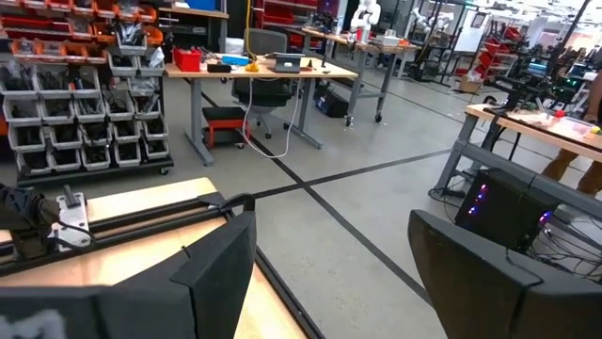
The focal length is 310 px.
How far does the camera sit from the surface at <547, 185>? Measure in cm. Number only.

193.9

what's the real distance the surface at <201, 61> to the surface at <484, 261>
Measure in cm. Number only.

253.1

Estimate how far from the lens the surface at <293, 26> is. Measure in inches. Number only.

189.6

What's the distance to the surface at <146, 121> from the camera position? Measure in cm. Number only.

213.4

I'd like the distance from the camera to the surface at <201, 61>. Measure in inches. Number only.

90.9

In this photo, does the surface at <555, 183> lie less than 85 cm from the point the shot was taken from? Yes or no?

no

